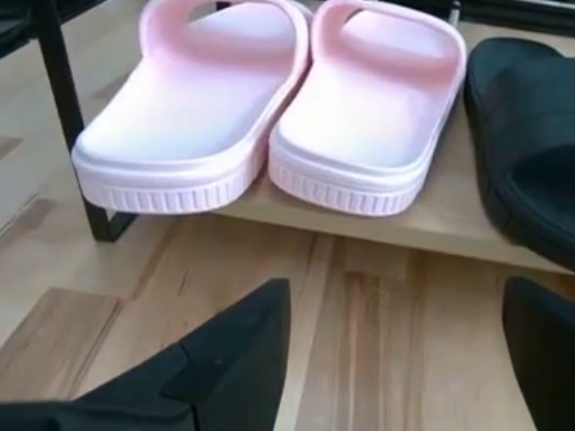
Operator: how far from the pink slide near <354, 136> are the gripper tips right now
Use cm. Reply in plain English.
Robot: About 15.3 cm straight-line.
